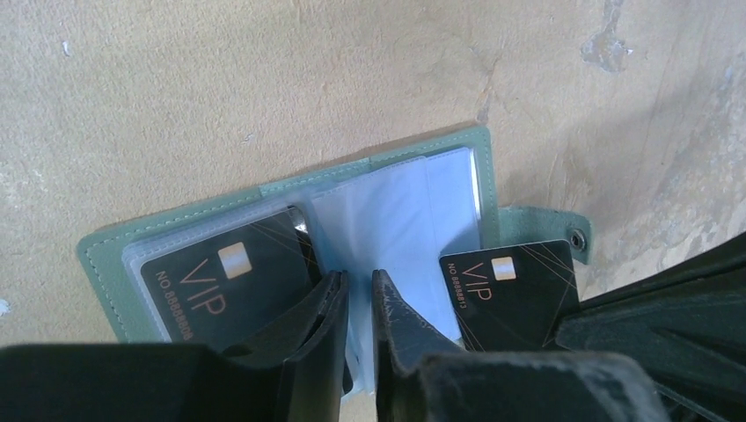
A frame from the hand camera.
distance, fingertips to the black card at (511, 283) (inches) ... 2.7
